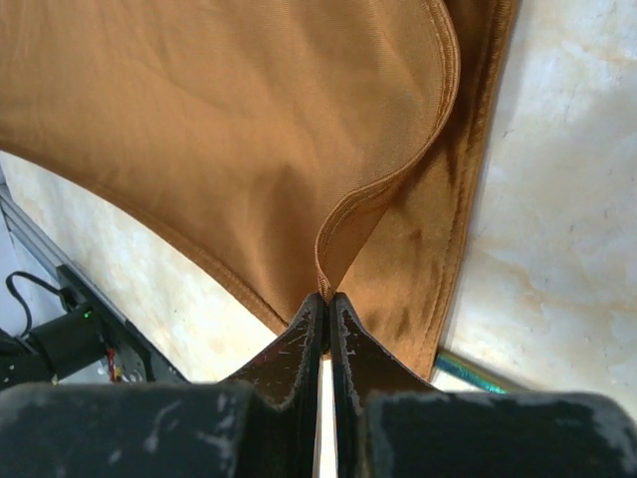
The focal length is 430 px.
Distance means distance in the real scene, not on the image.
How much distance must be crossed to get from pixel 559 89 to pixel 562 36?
0.043 ft

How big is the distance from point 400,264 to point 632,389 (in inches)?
3.42

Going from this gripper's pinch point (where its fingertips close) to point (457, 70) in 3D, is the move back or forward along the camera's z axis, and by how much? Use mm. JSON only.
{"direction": "back", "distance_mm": 21}

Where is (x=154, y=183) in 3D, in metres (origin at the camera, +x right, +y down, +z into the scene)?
(-0.110, -0.037, 0.296)

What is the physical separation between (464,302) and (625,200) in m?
0.065

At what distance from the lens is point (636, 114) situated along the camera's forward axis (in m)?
0.103

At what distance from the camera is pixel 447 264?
0.157m

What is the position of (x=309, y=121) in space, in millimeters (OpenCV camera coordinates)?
(-4, -50, 184)

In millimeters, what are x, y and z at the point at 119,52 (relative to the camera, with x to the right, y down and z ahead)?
(-122, -115, 271)

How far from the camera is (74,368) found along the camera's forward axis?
18.15 inches

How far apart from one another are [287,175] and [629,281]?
0.143 metres

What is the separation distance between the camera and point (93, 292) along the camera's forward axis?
491 mm

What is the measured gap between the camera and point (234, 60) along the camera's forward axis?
0.665ft

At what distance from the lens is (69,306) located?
52.1cm

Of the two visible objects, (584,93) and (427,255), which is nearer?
(584,93)

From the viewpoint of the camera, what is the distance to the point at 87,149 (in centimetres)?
34.1

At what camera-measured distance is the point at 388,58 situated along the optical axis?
149 mm

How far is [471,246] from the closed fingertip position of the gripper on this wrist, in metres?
0.053

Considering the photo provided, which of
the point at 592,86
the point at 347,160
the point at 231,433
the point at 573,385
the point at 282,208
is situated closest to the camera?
the point at 231,433

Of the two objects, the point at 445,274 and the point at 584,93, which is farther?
the point at 445,274

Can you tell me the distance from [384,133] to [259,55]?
0.235 ft

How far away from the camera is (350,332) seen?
0.105 metres

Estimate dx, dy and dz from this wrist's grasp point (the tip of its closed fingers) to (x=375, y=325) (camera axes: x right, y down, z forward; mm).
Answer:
(22, 17, 43)

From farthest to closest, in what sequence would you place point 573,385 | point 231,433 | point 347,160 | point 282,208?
point 282,208, point 347,160, point 573,385, point 231,433

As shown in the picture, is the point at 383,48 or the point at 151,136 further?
the point at 151,136

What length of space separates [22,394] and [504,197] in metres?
0.132

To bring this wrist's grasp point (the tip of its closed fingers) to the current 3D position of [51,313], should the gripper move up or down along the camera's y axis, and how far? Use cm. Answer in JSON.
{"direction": "down", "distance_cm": 8.6}
